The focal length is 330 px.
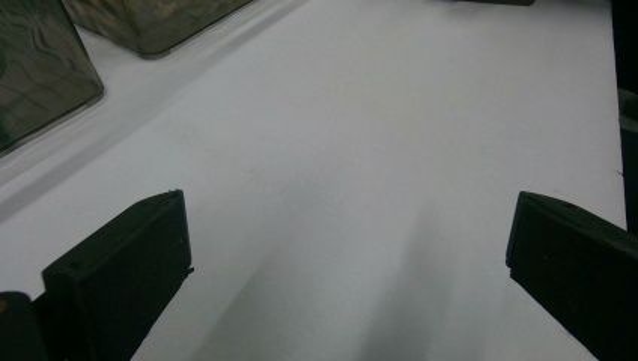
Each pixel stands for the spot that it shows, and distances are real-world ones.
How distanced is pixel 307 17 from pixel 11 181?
0.206 metres

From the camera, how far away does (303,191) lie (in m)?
0.151

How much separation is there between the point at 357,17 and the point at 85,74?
0.190 meters

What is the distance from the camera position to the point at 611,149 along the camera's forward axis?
18.9cm

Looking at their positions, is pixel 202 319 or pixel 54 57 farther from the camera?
pixel 54 57

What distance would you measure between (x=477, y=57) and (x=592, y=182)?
0.115m

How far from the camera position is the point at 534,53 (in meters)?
0.248

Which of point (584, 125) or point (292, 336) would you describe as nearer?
point (292, 336)

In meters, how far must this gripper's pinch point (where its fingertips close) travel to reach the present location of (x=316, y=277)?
0.035

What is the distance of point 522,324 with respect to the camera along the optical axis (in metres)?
0.124

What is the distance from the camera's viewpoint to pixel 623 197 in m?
0.167

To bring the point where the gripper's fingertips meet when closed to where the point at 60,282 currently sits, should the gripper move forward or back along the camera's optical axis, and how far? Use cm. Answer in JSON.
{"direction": "back", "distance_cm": 6.1}

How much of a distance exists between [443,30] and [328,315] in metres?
0.235

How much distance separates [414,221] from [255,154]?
0.082m

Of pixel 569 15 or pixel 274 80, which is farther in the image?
pixel 569 15

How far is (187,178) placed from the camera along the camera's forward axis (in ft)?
0.488

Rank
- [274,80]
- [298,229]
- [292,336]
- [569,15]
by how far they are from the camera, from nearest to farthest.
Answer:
[292,336], [298,229], [274,80], [569,15]

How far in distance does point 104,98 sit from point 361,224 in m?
0.152

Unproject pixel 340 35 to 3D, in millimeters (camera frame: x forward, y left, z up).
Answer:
(236, -16, 106)

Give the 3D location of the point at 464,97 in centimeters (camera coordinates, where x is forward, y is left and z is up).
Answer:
(20.7, -9.2, 5.3)

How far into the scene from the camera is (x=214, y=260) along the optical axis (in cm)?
12.7

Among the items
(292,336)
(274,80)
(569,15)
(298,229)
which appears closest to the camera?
(292,336)

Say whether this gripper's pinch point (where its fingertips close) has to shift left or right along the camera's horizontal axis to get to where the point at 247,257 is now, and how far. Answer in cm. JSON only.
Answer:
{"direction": "left", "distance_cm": 3.8}

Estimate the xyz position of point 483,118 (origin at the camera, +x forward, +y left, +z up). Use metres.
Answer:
(0.196, -0.099, 0.038)

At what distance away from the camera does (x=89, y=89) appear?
16.5cm

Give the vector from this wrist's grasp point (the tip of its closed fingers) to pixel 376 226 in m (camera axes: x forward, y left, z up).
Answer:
(0.030, -0.016, -0.013)

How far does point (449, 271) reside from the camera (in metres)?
0.134
